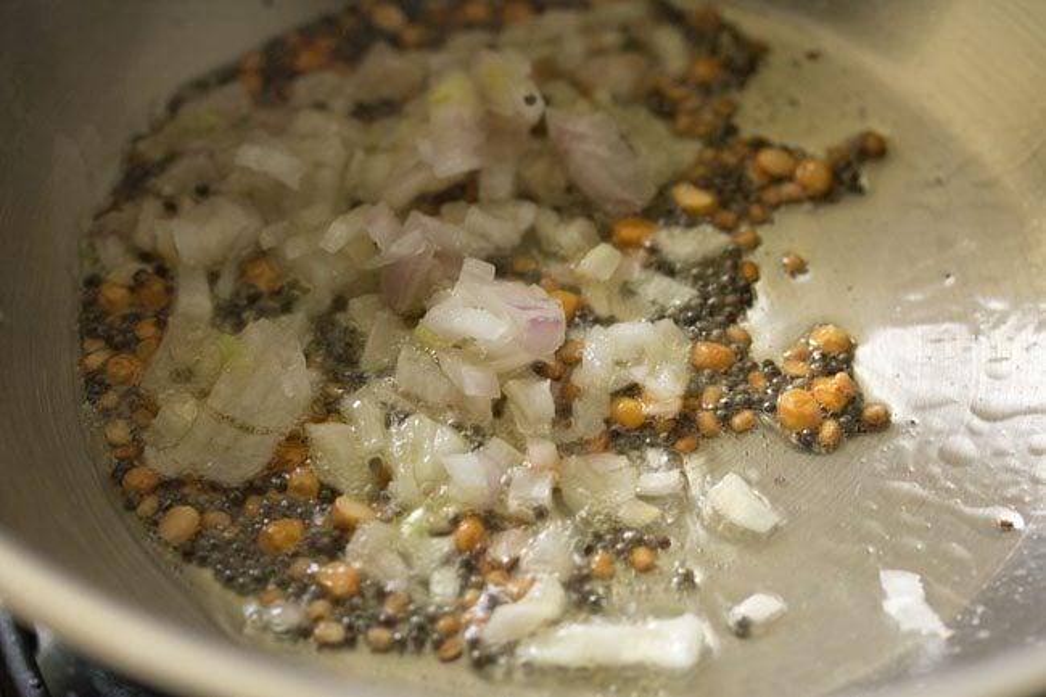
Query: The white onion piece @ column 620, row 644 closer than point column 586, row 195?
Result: Yes
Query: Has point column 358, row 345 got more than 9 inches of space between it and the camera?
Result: Yes
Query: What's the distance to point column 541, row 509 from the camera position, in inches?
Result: 11 inches
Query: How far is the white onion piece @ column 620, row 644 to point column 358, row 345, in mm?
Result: 67 millimeters
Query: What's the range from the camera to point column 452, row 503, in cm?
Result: 28 centimeters
